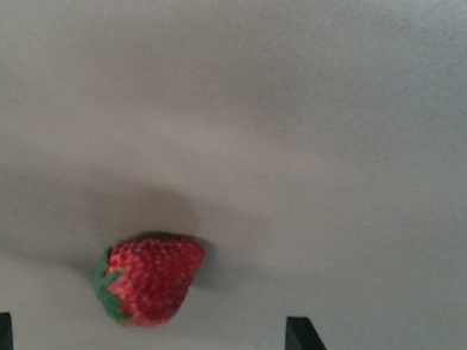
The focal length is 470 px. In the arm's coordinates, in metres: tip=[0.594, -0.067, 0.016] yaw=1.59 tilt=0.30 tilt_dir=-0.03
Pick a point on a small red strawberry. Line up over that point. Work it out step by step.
Small red strawberry: pixel (145, 273)
Going straight down, the gripper lands at: (153, 324)
Error right in the picture ≈ -0.002 m
Error up in the picture ≈ 0.020 m
Picture right, in the arm's axes = (cos(yaw), sin(yaw)) = (cos(1.59), sin(1.59)) = (-0.019, 1.000)
Picture up, in the arm's axes = (-sin(yaw), cos(yaw)) = (-1.000, -0.019)
Move = error right × picture right + error up × picture up = -0.002 × (-0.019, 1.000) + 0.020 × (-1.000, -0.019) = (-0.020, -0.002) m
Target = tip + move = (0.594, -0.067) + (-0.020, -0.002) = (0.574, -0.069) m
Length of the move = √((-0.020)² + (-0.002)²) = 0.02010 m
Lined up before the move (within 0.02 m)? 0.02010 ≥ 0.02, so no
